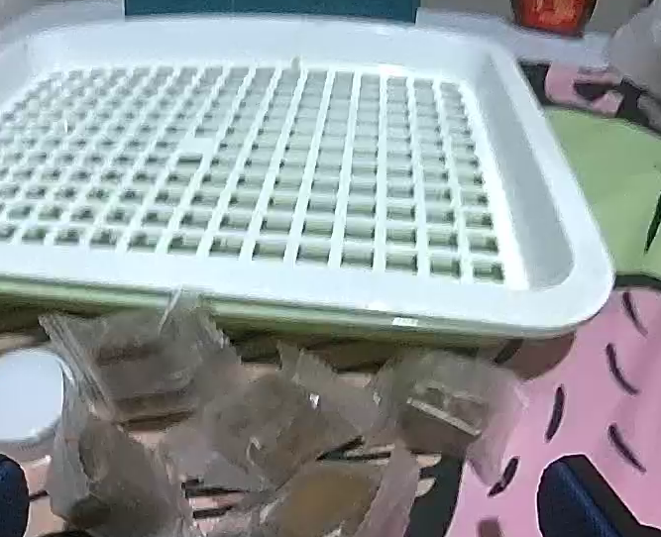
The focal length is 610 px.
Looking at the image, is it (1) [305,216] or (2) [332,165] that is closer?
(1) [305,216]

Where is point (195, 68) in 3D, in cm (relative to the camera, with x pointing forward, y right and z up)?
(35.7, -8.2, 12.4)

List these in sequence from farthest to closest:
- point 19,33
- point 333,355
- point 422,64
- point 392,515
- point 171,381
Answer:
1. point 19,33
2. point 422,64
3. point 333,355
4. point 171,381
5. point 392,515

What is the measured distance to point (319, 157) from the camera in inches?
10.69

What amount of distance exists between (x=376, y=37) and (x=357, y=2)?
13.7 centimetres

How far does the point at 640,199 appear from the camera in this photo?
27.7 centimetres

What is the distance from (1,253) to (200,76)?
0.209 m

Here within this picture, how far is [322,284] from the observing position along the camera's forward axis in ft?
0.541

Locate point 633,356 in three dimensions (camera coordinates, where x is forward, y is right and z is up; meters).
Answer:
(0.196, 0.108, -0.030)

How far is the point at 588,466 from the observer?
0.102 meters

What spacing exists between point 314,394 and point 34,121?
24.7 centimetres

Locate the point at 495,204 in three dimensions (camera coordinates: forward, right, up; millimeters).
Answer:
(248, 69, 27)

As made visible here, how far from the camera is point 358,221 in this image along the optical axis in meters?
0.233

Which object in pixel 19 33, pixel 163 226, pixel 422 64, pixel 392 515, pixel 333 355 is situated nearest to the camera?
pixel 392 515

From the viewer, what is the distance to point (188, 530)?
13.9 centimetres

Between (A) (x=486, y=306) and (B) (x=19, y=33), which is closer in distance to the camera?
(A) (x=486, y=306)

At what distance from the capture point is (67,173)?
0.843ft

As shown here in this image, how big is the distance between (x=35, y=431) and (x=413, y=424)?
10.6 cm

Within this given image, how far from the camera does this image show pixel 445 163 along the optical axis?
271 millimetres

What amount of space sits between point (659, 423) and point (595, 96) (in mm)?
267

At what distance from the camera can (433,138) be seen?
0.292m

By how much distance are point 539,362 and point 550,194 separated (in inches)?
2.40

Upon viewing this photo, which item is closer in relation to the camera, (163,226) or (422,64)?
(163,226)
